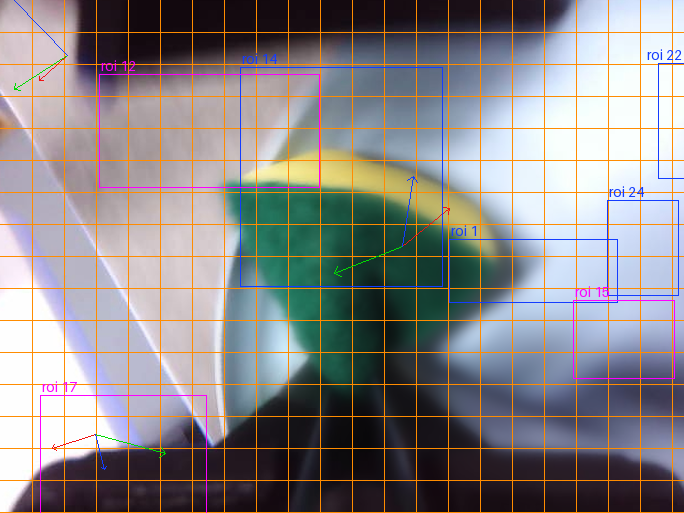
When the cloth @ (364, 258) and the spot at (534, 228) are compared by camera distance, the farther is the spot at (534, 228).
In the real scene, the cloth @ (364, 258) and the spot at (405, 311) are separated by 0.7 in, point to point.
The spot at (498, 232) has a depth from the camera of 5.9 in.
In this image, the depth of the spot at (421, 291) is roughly 5.0 in.
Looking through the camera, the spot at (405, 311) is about 5.0 in away.
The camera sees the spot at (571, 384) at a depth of 6.0 in.
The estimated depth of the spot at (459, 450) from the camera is 2.3 in.
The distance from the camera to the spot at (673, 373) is 5.4 in.
